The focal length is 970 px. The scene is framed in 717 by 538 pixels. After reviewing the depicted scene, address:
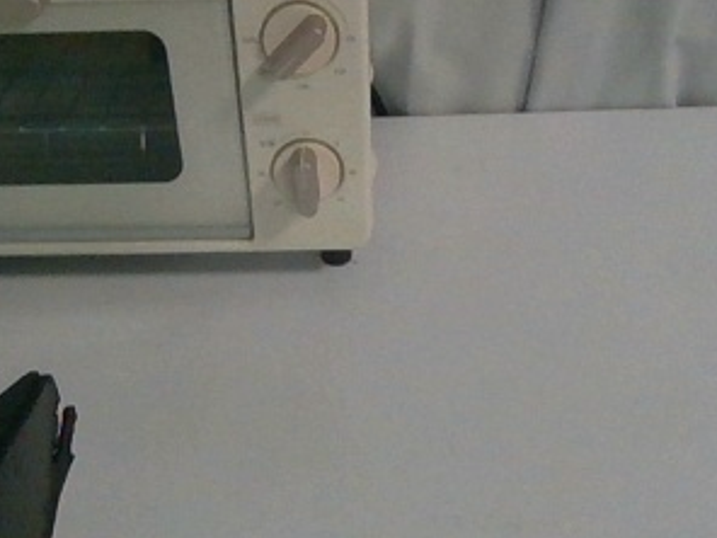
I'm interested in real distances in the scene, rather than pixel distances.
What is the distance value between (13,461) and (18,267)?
480 millimetres

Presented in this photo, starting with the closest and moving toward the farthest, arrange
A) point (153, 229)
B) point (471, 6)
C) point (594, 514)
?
point (594, 514) → point (153, 229) → point (471, 6)

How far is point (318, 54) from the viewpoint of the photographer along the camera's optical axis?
17.03 inches

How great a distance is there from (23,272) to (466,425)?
0.261 metres

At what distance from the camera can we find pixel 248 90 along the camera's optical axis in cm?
44.5

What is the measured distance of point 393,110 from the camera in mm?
663

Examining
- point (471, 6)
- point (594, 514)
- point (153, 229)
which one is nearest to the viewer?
point (594, 514)

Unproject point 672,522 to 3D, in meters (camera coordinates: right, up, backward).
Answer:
(0.128, -0.102, -0.409)

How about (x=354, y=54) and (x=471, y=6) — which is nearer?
(x=354, y=54)

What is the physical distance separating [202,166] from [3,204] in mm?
109

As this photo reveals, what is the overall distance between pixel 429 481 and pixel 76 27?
0.833ft

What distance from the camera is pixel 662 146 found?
65.6 centimetres

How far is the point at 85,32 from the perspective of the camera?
0.432 metres

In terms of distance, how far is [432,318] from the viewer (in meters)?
0.508

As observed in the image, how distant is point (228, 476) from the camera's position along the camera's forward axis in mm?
426

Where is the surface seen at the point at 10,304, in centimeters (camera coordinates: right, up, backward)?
(-18.6, -1.8, -51.5)

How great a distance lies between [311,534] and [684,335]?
0.720 feet

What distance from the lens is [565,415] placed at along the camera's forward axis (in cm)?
45.6

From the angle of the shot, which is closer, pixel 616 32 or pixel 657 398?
pixel 657 398

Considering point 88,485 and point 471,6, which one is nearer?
point 88,485

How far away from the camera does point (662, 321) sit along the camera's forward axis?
50.6 cm

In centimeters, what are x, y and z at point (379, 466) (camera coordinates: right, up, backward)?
(0.9, -8.5, -43.1)

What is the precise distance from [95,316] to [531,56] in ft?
1.085
